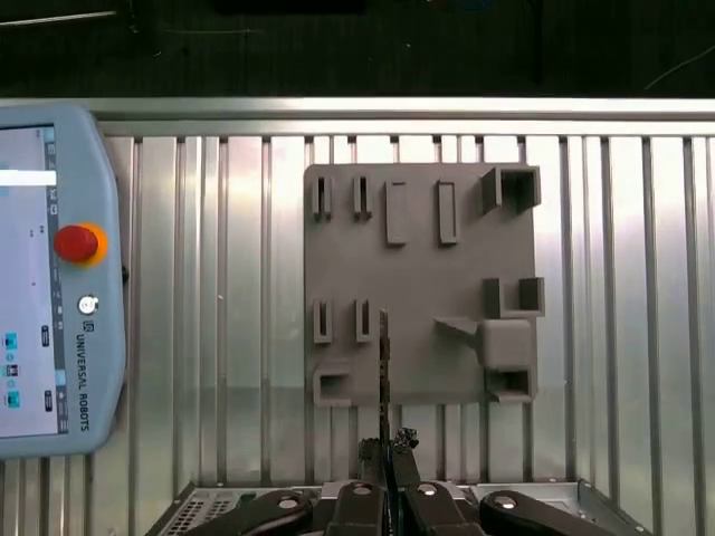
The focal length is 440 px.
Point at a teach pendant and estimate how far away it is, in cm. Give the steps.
Position in the image: (50, 280)
Endpoints: (63, 103), (63, 455)
Span in pixels = 455 - 103 = 352 px
True span: about 29.3 cm
Distance = focal length * true span / span in pixels = 440 * 29.3 / 352 = 36.6 cm
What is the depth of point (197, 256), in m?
0.401
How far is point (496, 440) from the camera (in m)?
0.401
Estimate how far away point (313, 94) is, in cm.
121.7
